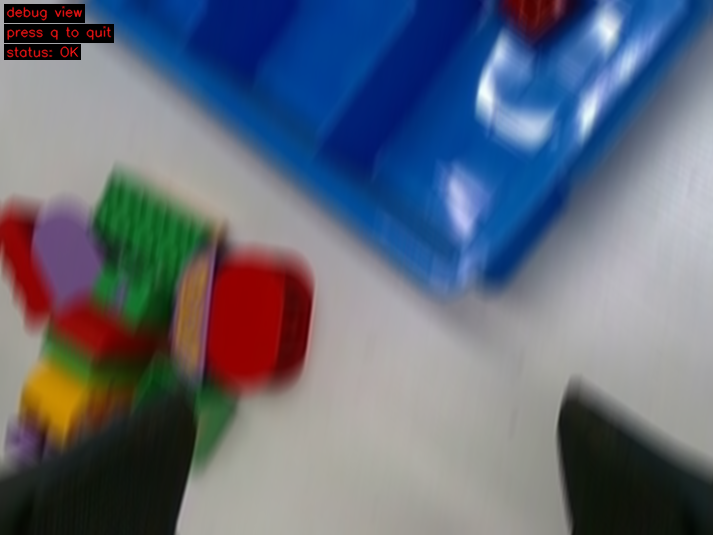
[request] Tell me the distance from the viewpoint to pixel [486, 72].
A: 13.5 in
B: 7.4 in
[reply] A
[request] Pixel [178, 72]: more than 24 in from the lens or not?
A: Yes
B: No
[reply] B
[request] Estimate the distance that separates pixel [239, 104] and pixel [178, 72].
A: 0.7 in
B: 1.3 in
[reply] B
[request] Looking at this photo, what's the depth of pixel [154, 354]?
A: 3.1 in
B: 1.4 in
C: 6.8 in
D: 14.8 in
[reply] D
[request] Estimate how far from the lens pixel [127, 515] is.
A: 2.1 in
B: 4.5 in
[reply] B
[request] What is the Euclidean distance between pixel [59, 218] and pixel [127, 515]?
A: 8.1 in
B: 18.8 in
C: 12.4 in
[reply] C
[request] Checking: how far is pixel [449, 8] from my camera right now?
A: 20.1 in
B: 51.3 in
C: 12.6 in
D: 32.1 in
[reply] C
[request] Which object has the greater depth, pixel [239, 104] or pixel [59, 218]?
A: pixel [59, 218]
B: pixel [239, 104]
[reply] A
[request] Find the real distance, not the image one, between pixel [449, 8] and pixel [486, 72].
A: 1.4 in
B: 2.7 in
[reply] A
